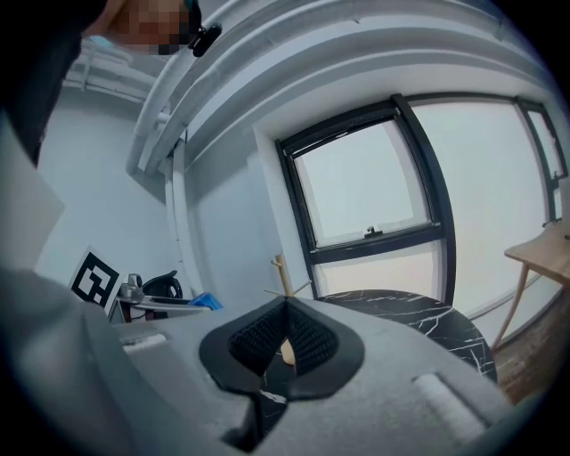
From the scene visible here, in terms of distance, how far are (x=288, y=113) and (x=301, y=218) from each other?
0.679m

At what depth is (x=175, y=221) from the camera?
0.793m

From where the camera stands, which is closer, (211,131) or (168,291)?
(168,291)

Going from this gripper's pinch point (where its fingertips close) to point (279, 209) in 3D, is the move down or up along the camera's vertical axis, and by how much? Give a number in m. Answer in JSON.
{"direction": "up", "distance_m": 0.159}

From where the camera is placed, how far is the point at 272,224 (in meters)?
0.681

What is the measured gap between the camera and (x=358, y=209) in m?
0.825

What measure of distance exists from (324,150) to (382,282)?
3.325 feet

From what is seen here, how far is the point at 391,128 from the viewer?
0.640 meters

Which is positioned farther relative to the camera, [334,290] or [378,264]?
[334,290]

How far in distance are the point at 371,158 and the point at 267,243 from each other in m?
0.856

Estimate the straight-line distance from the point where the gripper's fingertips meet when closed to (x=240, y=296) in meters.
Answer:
0.933

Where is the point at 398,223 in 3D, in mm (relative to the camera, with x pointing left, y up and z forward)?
(-723, 32, 719)

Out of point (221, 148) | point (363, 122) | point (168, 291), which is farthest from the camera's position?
point (221, 148)

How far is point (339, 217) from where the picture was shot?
886mm

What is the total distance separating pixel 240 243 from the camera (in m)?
0.820

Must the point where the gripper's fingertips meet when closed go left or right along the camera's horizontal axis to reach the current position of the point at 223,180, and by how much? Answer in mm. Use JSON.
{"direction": "left", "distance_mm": 422}

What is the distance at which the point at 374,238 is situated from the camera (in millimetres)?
750

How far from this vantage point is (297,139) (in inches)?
34.67

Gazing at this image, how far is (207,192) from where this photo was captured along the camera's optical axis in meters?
0.940

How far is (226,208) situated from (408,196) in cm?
119.3

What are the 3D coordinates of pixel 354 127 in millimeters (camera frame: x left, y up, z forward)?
(-447, 660, 698)

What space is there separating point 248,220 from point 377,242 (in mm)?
795

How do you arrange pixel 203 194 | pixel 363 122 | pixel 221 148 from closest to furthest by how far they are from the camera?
pixel 363 122
pixel 221 148
pixel 203 194

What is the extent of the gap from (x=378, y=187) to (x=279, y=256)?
0.804 meters

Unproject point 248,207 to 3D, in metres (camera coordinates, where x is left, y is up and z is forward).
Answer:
(0.225, 0.128, 0.766)

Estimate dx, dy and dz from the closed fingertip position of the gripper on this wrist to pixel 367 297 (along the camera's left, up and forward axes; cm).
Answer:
(-38.9, -27.3, 43.1)
